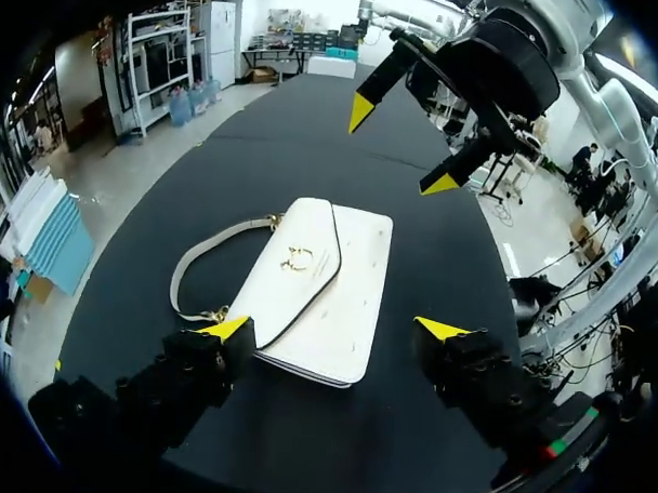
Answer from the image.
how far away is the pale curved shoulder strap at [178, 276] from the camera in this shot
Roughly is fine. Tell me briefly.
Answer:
Approximately 253 mm.
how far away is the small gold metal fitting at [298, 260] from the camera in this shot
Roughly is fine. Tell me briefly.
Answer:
Approximately 229 mm.
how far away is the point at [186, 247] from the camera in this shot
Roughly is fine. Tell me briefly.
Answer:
Approximately 287 mm.
